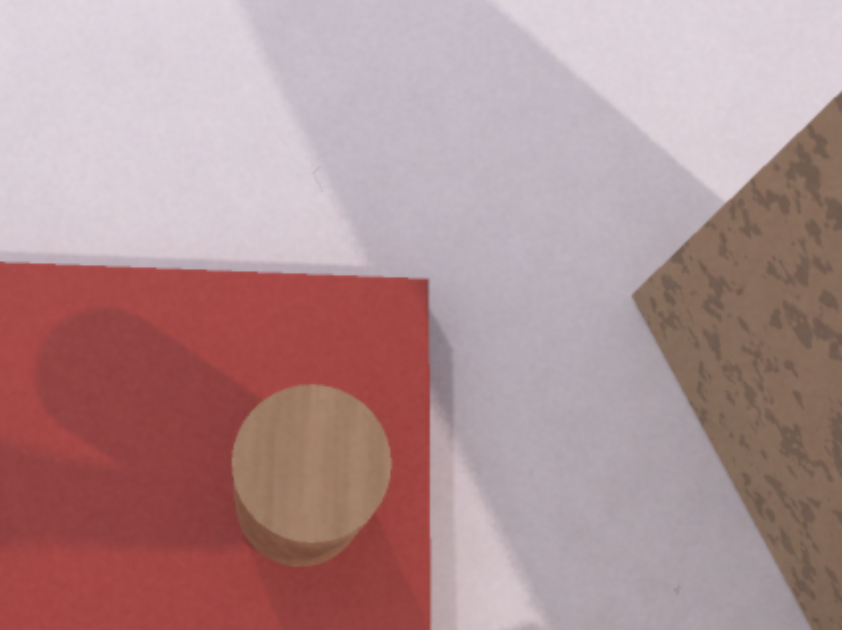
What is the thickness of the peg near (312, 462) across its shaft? 22 mm
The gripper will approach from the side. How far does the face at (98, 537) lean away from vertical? 90 degrees
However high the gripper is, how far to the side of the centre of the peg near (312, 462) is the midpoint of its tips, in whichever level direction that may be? 37 mm
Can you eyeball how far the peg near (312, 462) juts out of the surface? 40 mm
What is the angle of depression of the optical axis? 71 degrees
